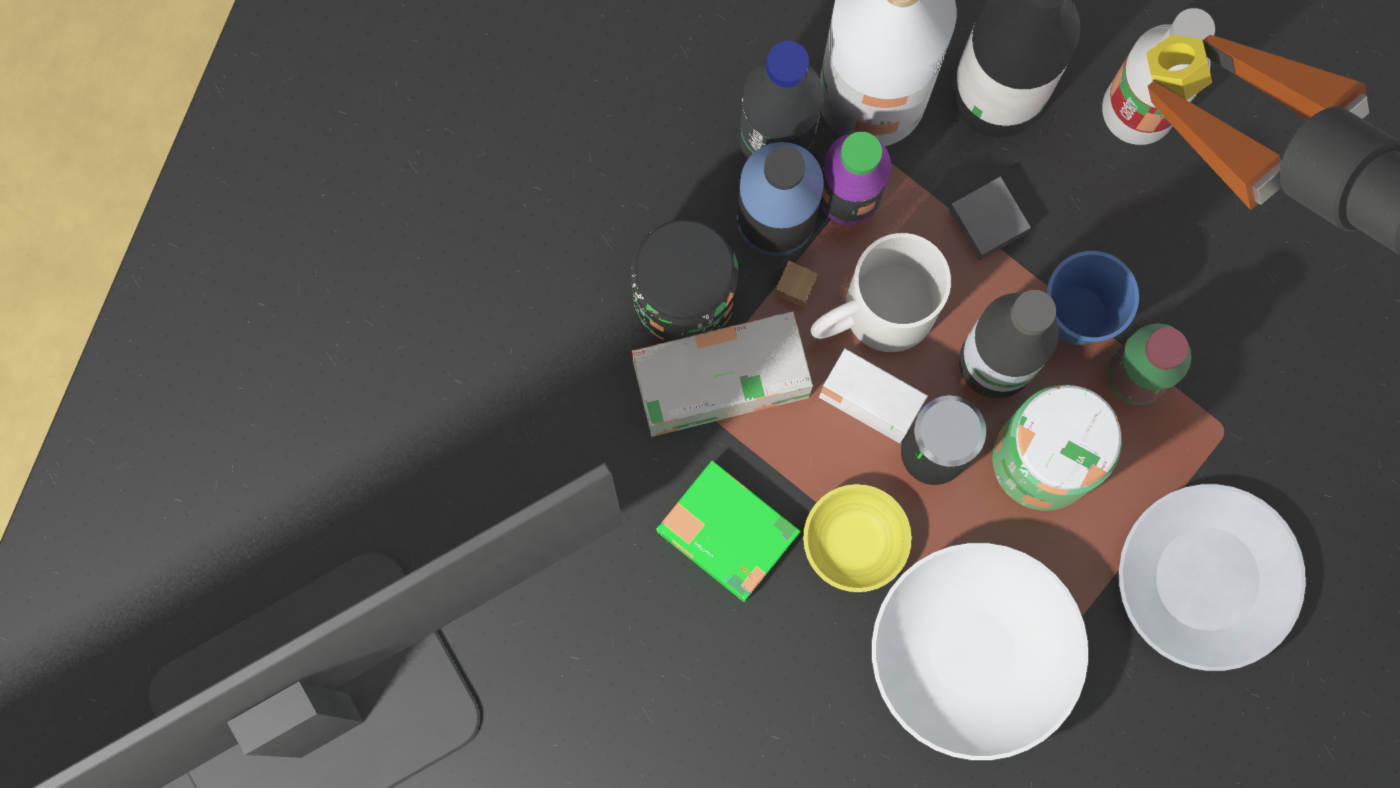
range to the can @ column 943, row 440: 2.0 m
straight-line distance the block @ column 989, row 218 to the mug @ column 893, row 294: 0.1 m
the bottle @ column 1009, row 343 range from camera: 1.9 m
point-to-point distance the can @ column 943, row 440–the bottle @ column 1009, row 343: 0.1 m
